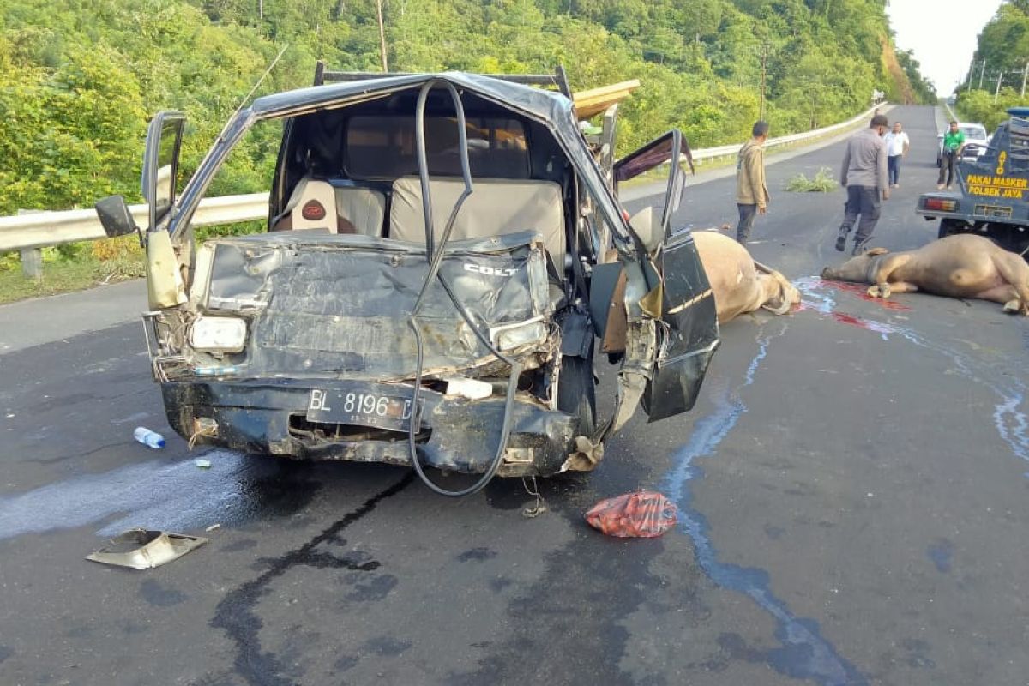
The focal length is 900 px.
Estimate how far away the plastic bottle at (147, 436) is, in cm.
527.3
